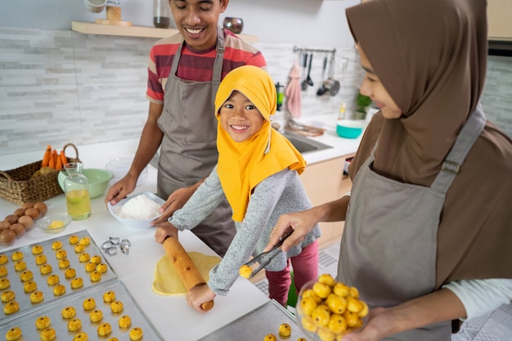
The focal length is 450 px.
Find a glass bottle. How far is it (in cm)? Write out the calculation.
Location: (77, 191)
Edge pixels: (73, 162), (81, 219)
Size in pixels = sqrt((81 - 73)^2 + (219 - 162)^2) = 58 px
Physical size ≈ 25.0 cm
Distance = focal length * physical size / size in pixels = 450 * 25.0 / 58 = 194.0 cm
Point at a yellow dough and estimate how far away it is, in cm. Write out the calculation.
Location: (172, 276)
Edge pixels: (153, 284), (219, 257)
Size in pixels = sqrt((219 - 153)^2 + (284 - 257)^2) = 71 px
Physical size ≈ 25.9 cm
Distance = focal length * physical size / size in pixels = 450 * 25.9 / 71 = 164.2 cm
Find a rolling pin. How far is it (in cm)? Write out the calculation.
Location: (185, 267)
Edge pixels: (167, 237), (210, 308)
Size in pixels = sqrt((210 - 167)^2 + (308 - 237)^2) = 83 px
Physical size ≈ 29.6 cm
Distance = focal length * physical size / size in pixels = 450 * 29.6 / 83 = 160.5 cm
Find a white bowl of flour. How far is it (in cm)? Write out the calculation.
Location: (136, 210)
Edge pixels: (112, 215), (164, 201)
Size in pixels = sqrt((164 - 112)^2 + (215 - 201)^2) = 54 px
Physical size ≈ 23.3 cm
Distance = focal length * physical size / size in pixels = 450 * 23.3 / 54 = 194.2 cm
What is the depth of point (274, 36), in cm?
314.8
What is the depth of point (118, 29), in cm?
219.3
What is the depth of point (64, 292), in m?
1.484
